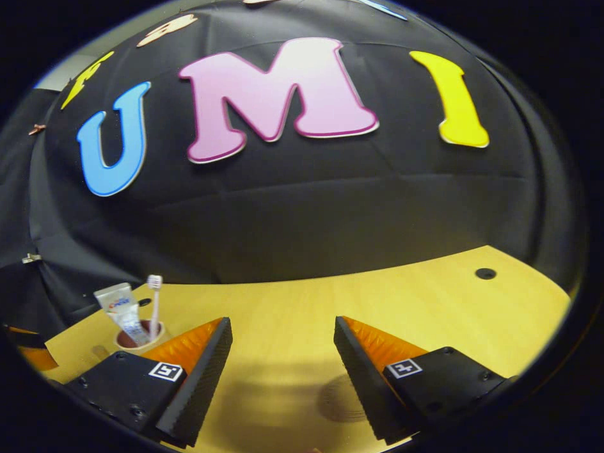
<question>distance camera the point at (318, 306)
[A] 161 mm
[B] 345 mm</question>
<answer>B</answer>
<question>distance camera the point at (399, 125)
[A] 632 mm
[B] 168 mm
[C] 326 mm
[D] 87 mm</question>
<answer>C</answer>
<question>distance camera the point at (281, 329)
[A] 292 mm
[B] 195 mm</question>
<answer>A</answer>
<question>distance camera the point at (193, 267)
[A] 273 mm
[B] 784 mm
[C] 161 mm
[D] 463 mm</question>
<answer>D</answer>
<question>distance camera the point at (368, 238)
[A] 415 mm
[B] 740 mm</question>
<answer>A</answer>
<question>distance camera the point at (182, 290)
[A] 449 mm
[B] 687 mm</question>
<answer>A</answer>
